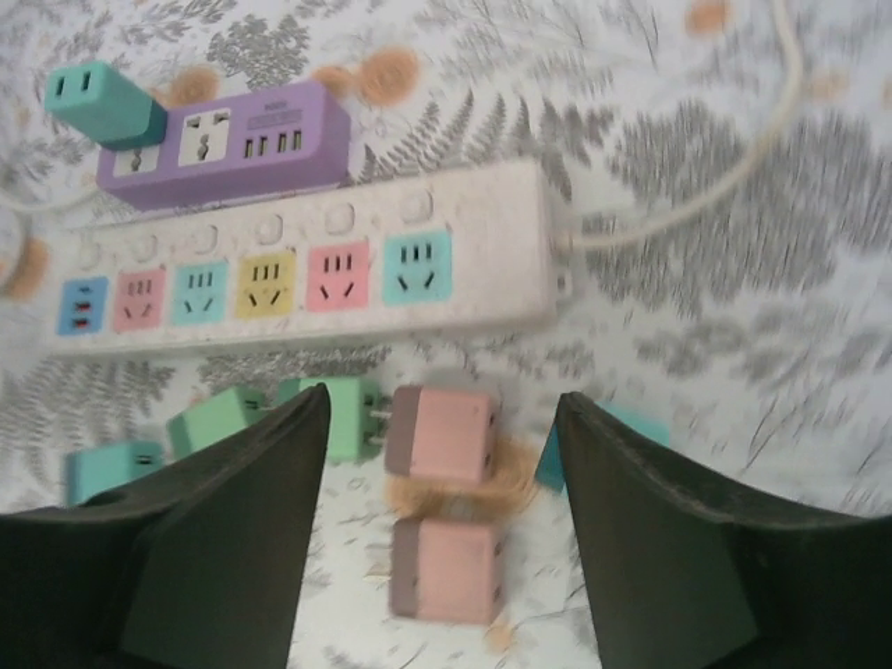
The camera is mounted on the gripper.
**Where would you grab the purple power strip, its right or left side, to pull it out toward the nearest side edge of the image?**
left

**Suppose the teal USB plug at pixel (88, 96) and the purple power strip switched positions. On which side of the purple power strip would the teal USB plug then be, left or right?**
right

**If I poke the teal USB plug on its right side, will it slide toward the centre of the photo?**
no

